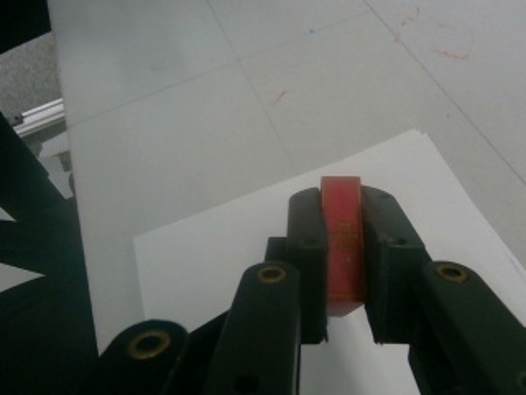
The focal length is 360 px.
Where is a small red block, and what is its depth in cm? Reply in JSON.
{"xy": [341, 239], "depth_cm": 9.4}
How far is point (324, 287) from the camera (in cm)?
7.9
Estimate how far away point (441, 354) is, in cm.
6.2
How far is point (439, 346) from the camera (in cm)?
6.2
